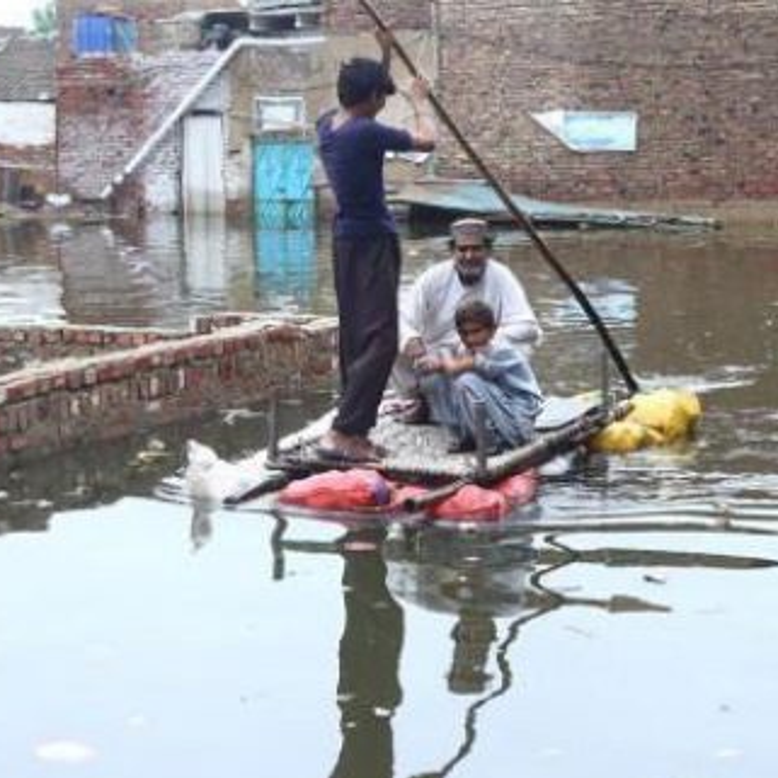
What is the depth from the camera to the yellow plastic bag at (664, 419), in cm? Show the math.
Edge pixels: (627, 416), (702, 416)
Physical size across the view ~ 38.3 cm
Size in pixels = 702 - 627 = 75 px
Focal length ~ 1600 px
Distance = focal length * physical size / size in pixels = 1600 * 38.3 / 75 = 817.1 cm
